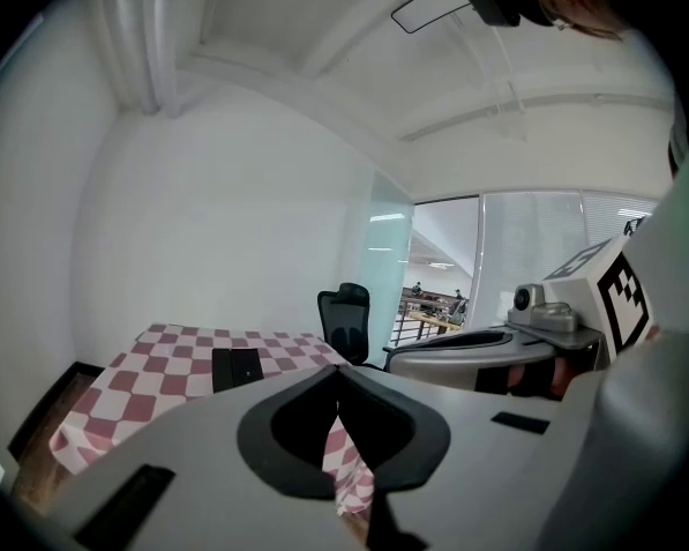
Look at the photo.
Operator: Along the viewing direction, how far away is the point at (274, 351)? Measure in cm.
Robot: 62
Operator: The point at (375, 144) is how far from the camera? Measure in cm.
Robot: 206
Operator: Looking at this photo, what's the depth of the point at (388, 119)? Measure in cm.
Robot: 204
Operator: What's the z-distance of the point at (389, 192) from the camera? Measure in cm.
Robot: 200
Operator: In this photo, does the point at (223, 257) lie less than 80 cm from the point the shot was taken from?
Robot: no
Operator: Does the point at (221, 291) lie farther from the camera than the point at (443, 356)?
Robot: yes
Operator: Calculate the distance from the point at (389, 192) to the point at (443, 356). Measure in cm.
Robot: 225
